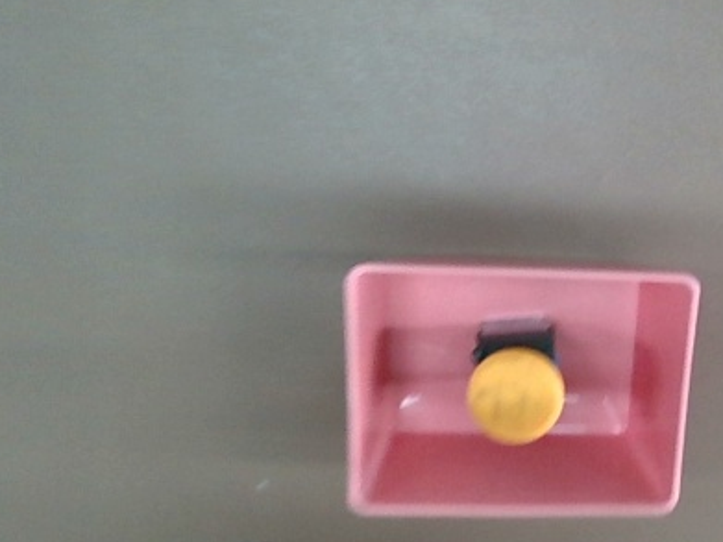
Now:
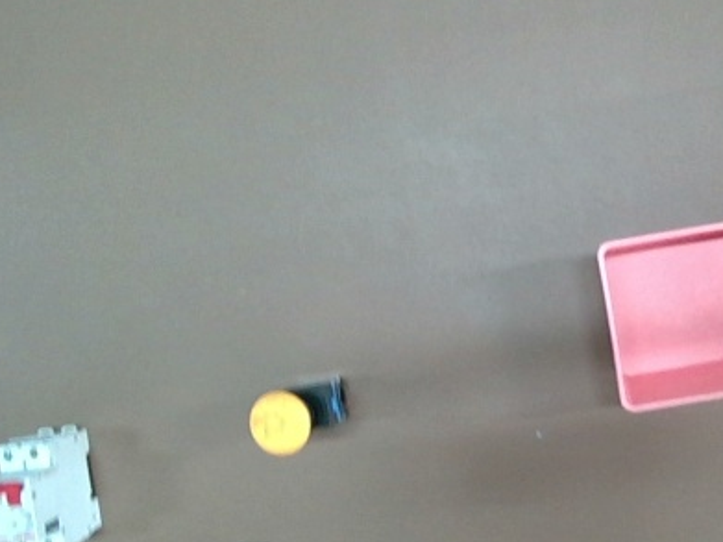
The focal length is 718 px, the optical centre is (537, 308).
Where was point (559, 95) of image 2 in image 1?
[366, 7]
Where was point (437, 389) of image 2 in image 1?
[120, 400]
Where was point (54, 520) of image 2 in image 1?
out of view
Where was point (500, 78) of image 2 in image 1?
out of view
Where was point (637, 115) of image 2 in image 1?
[478, 66]
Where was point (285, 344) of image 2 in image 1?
out of view
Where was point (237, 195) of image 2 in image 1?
out of view
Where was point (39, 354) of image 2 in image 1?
out of view
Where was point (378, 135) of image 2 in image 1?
[67, 5]
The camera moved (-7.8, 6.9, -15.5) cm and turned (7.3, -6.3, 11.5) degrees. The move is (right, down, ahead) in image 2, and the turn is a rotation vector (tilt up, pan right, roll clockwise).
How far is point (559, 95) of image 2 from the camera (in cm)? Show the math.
In image 1: (366, 7)
Lens distortion: small
Without the rotation = (366, 7) rotated by (-7.3, 6.3, -11.5) degrees = (409, 144)
Shift in x = 409 - 559 = -150 px
Pixels from centre = 409 - 537 = -128 px
Depth = (focal length × move right - pixels from centre × move ahead) / shift = (718 × (-7.8) - (-128) × (-15.5)) / (-150) = (-5600.4 - 1984) / (-150) = -7584.4 / (-150) = 50.6 cm
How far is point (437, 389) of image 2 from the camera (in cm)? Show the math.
In image 1: (120, 400)
Lens distortion: small
Without the rotation = (120, 400) rotated by (-7.3, 6.3, -11.5) degrees = (243, 560)
Shift in x = 243 - 437 = -194 px
Pixels from centre = 243 - 537 = -294 px
Depth = (focal length × move right - pixels from centre × move ahead) / shift = (718 × (-7.8) - (-294) × (-15.5)) / (-194) = (-5600.4 - 4557) / (-194) = -10157.4 / (-194) = 52.4 cm
